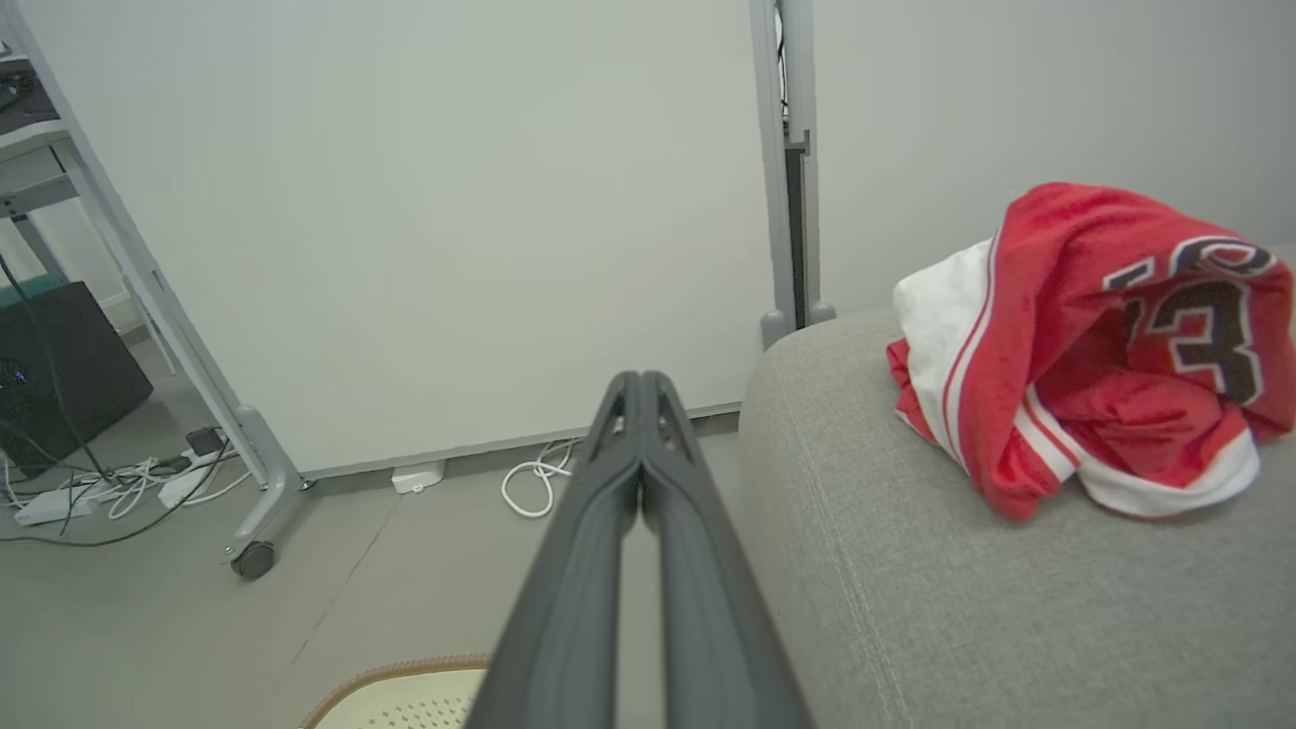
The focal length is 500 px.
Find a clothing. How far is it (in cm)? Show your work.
Location: (1098, 349)
Edge pixels: (1091, 185), (1091, 498)
Size in pixels = 498 - 185 = 313 px
Real size ≈ 15.3 cm
Depth = focal length · real size / size in pixels = 500 · 15.3 / 313 = 24.4 cm
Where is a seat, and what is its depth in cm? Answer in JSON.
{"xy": [911, 567], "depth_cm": 24.5}
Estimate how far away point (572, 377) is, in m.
0.85
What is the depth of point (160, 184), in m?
0.70
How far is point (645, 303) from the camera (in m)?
0.79
